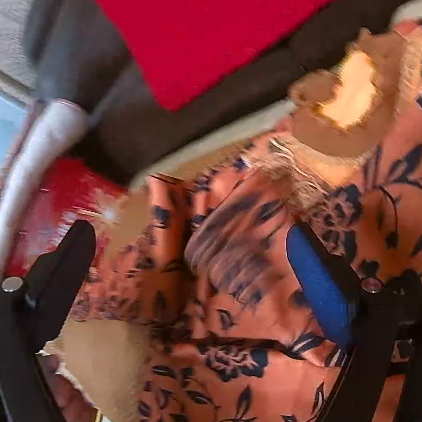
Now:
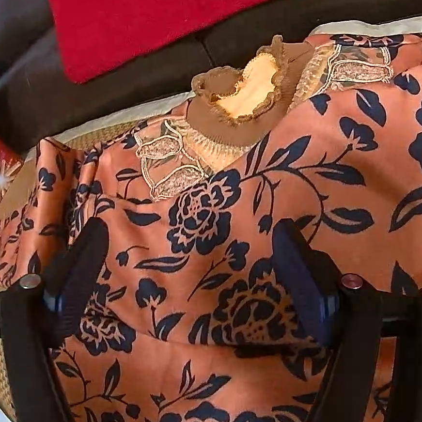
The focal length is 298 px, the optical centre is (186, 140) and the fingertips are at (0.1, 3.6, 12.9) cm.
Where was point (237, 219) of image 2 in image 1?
[363, 237]
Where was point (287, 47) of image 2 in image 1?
[377, 41]
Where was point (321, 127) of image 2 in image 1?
out of view
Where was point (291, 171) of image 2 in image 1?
[411, 183]
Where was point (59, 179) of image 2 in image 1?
[174, 213]
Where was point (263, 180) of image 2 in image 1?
[384, 195]
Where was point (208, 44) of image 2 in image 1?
[293, 48]
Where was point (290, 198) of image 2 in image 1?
[414, 212]
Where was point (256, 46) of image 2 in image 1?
[341, 42]
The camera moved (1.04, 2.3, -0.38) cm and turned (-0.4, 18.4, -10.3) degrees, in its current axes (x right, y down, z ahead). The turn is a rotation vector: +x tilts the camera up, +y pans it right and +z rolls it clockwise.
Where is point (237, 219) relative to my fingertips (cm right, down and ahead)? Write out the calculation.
Same point in image 1: (363, 237)
Lens distortion: too large to triangulate
Estimated depth: about 18.4 cm
Right of the camera: about 3.3 cm
Down from the camera: about 5.0 cm
Offset = (right, down, depth) - fingertips = (3.3, 5.0, 18.4) - (0.1, 3.6, 12.9) = (3.2, 1.4, 5.5) cm
Would closing now pinch that exact spot? no
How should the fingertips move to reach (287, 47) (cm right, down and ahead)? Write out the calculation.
Same point in image 1: (377, 41)
Lens distortion: too large to triangulate
Estimated depth: about 25.8 cm
Right of the camera: about 9.5 cm
Down from the camera: about -8.7 cm
Offset = (right, down, depth) - fingertips = (9.5, -8.7, 25.8) - (0.1, 3.6, 12.9) = (9.4, -12.3, 12.9) cm
Would closing now pinch that exact spot? no
